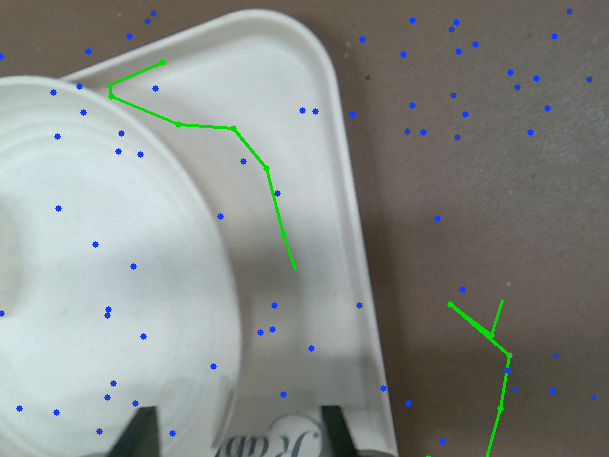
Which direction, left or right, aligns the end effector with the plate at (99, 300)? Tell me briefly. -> Going by the photo, left.
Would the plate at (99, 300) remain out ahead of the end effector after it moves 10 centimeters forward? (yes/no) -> no
